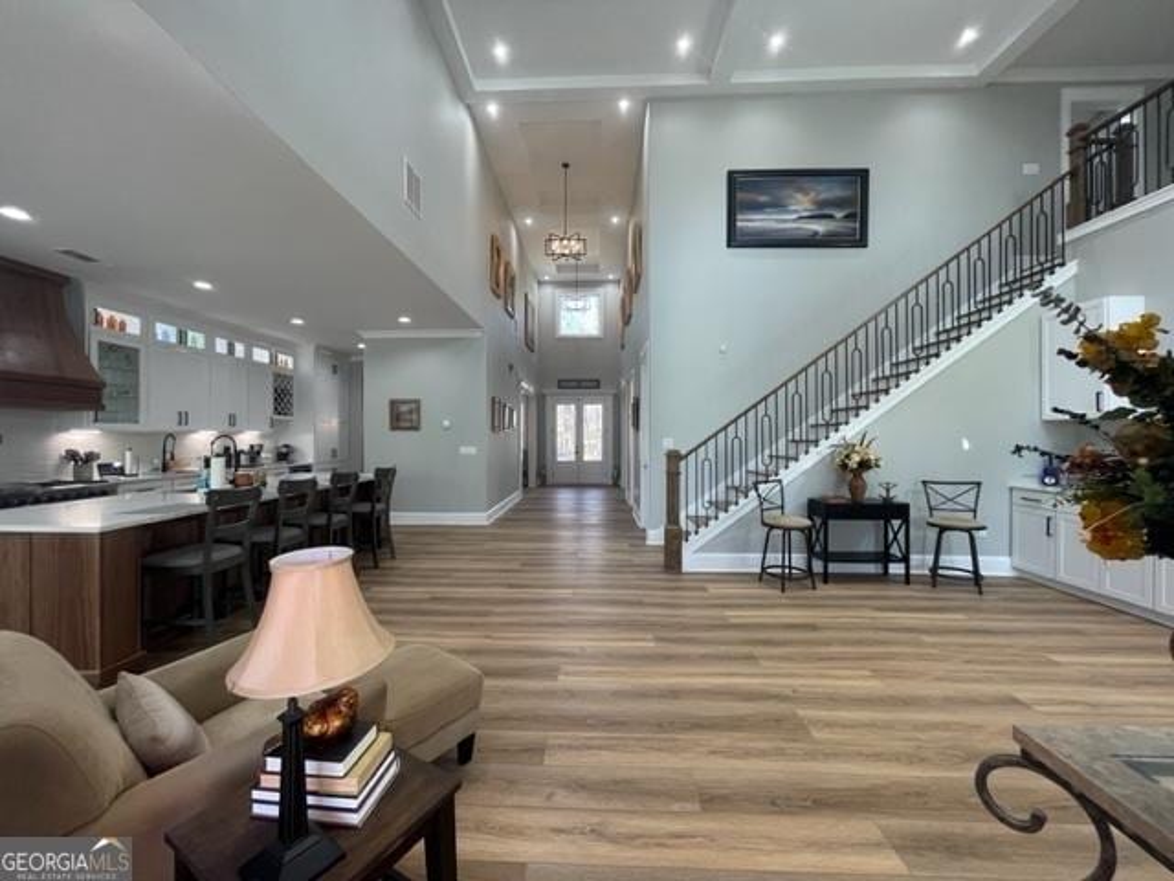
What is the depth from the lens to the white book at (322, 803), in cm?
117.6
